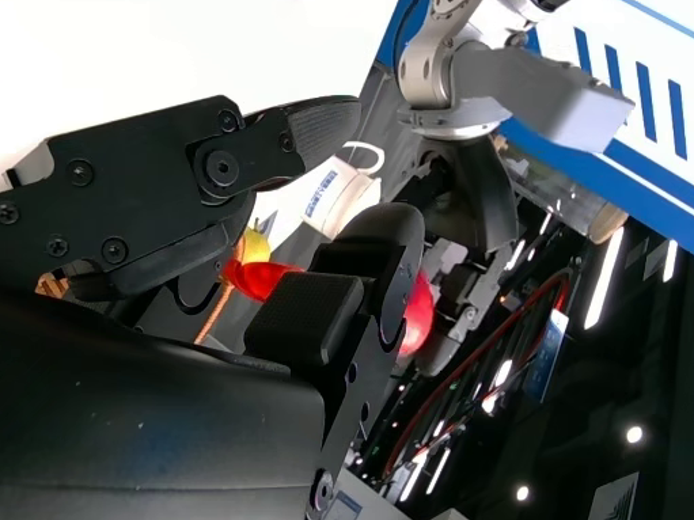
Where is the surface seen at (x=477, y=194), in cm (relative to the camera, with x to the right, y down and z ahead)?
(8.6, -4.3, 35.9)

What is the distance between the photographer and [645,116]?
1.041 meters

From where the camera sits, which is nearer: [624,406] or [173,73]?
[173,73]

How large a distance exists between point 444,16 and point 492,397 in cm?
441.4

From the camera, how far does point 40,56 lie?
0.801 ft

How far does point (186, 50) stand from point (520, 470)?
3.986m

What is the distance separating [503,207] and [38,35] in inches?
11.20

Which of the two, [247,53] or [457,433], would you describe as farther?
[457,433]

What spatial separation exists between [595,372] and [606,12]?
335.8 cm

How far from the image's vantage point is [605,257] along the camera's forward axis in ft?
15.170

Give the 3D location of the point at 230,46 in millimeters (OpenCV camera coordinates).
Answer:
(-87, -159, 392)

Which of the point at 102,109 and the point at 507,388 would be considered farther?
the point at 507,388

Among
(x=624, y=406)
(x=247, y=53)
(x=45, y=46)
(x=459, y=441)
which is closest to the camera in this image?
(x=45, y=46)

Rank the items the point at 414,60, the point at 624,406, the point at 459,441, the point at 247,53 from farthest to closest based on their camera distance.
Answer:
1. the point at 459,441
2. the point at 624,406
3. the point at 247,53
4. the point at 414,60

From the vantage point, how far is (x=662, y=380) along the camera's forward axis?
3.189 m

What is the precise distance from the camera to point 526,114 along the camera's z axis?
274mm

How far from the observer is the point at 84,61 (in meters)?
0.272

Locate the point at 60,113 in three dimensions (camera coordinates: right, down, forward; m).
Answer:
(-0.155, -0.079, 0.280)

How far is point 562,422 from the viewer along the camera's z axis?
3747 millimetres

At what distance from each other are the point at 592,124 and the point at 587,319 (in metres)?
4.432

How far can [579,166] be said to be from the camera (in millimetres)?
1163

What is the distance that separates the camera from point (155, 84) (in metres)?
0.340

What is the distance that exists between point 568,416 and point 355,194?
366.4cm
